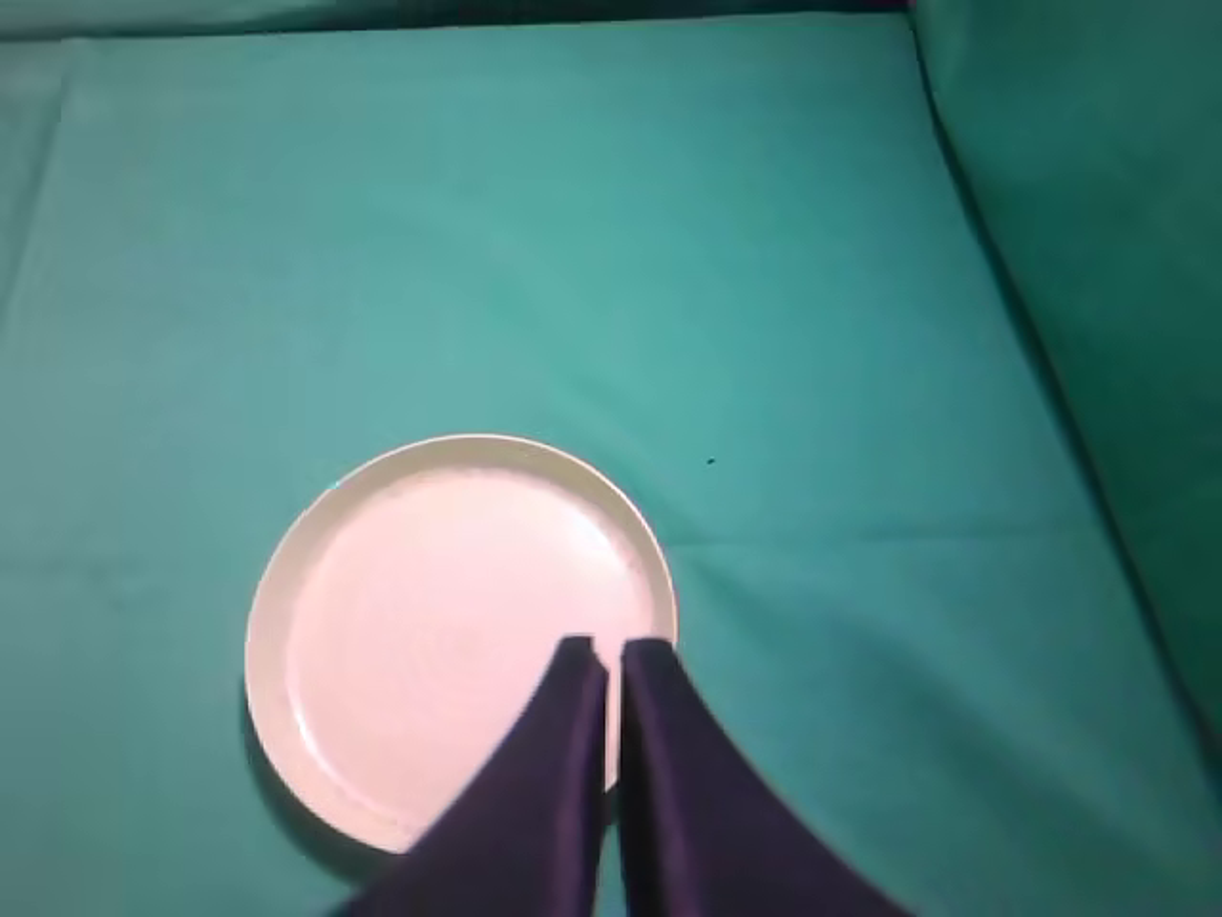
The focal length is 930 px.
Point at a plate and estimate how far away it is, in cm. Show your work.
Position in the image: (417, 597)
Endpoints: (249, 697), (666, 565)
Span in the image = √((666 - 249)² + (697 - 565)²) = 437 px
Real span ≈ 19.1 cm
Depth = focal length × real span / span in the image = 930 × 19.1 / 437 = 40.6 cm
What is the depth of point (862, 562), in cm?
44.5
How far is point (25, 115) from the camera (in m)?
0.568
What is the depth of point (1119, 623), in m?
0.430
